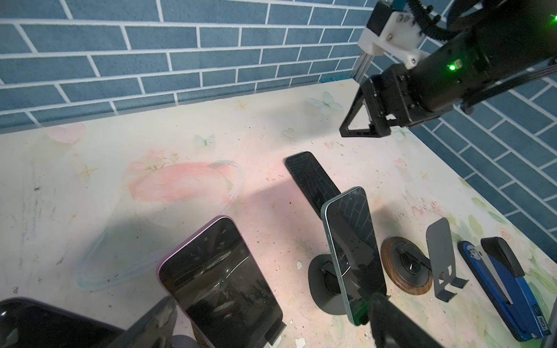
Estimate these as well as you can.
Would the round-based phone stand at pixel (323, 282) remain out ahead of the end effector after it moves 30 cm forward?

No

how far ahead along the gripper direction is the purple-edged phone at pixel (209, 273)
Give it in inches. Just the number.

2.4

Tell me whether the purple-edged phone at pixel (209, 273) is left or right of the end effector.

left

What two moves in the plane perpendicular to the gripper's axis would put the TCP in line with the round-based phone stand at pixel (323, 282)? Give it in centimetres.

right by 8.6 / down by 17.0

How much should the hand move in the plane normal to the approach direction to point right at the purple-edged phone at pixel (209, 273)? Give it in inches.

left by 2.0 / down by 1.9

